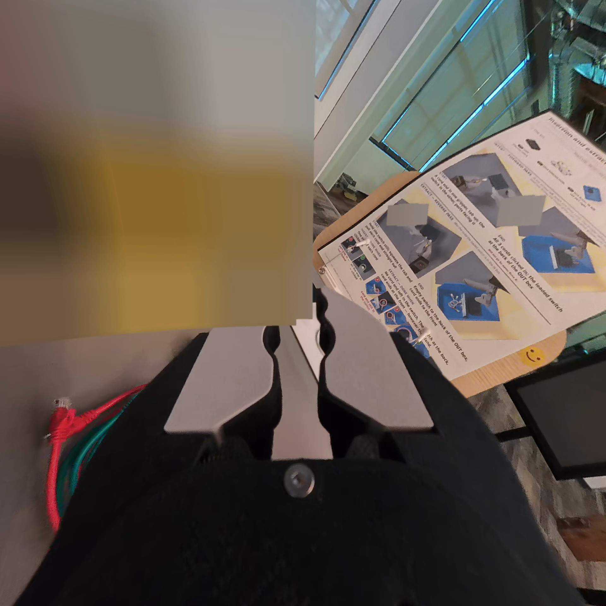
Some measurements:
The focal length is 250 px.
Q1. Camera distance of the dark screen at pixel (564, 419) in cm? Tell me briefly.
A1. That's 65.0 centimetres.

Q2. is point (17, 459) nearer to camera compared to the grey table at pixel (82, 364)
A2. yes

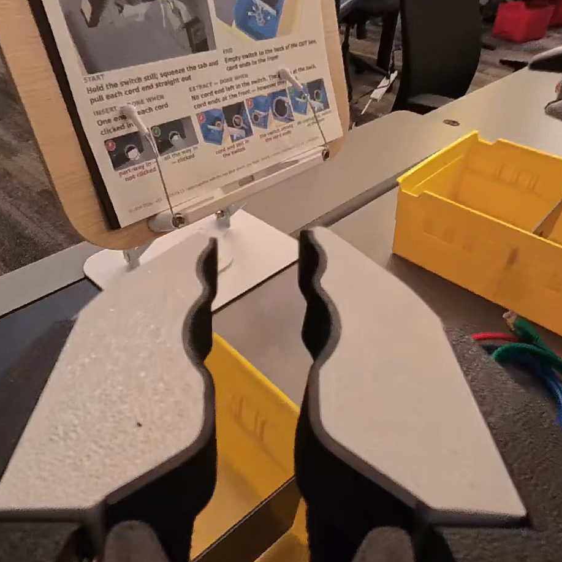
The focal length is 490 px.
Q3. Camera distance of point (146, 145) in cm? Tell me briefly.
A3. That's 38.2 centimetres.

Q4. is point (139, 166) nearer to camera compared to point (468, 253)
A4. yes

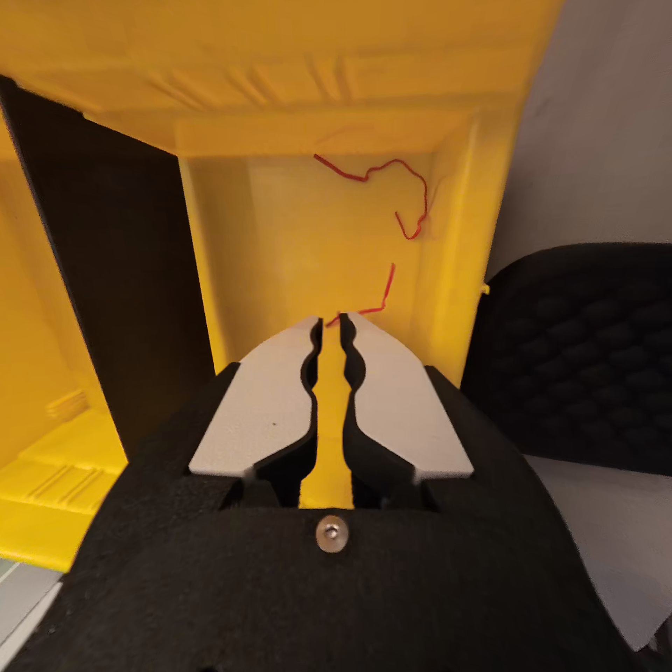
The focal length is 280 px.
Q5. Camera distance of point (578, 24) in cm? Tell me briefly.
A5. That's 11.1 centimetres.

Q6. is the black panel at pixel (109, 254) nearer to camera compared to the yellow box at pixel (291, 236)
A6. yes

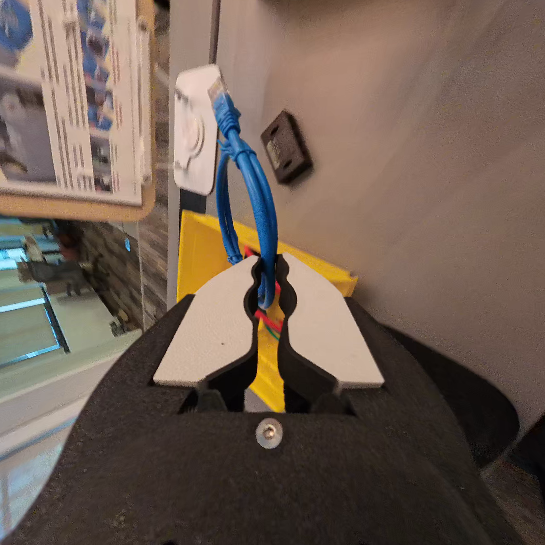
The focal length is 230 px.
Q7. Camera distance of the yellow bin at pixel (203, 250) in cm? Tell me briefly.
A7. That's 44.9 centimetres.

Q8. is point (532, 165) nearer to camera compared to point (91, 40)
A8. yes

